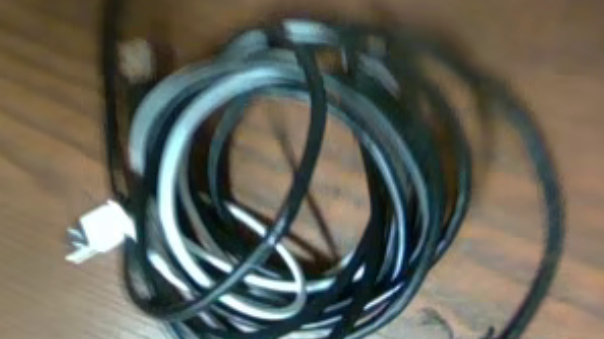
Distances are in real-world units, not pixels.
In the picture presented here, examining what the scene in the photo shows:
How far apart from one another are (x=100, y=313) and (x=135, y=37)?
11.4 cm

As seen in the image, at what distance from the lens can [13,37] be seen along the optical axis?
0.898ft

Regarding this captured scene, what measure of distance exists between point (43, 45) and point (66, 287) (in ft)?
0.343

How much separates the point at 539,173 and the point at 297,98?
82 millimetres

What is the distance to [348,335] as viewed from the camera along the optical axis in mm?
233

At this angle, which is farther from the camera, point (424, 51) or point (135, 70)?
point (135, 70)

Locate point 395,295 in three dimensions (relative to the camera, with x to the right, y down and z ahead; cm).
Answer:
(2.9, 4.2, 22.6)

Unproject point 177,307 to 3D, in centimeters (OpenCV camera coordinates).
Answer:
(-4.5, 5.0, 23.6)

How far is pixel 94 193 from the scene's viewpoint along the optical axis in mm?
263

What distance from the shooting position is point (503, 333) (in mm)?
231

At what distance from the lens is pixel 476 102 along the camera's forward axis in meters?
0.235

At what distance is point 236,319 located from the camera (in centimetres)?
23.9

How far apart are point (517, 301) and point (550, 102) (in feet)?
0.214

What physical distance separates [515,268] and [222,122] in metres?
0.111

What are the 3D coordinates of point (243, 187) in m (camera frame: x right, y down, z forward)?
(-0.023, 0.007, 0.250)

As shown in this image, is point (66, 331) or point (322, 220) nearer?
point (322, 220)

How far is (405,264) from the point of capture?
0.225 meters

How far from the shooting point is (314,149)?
8.55 inches

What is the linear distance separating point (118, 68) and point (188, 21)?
0.035m

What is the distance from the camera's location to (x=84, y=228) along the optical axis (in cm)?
26.0
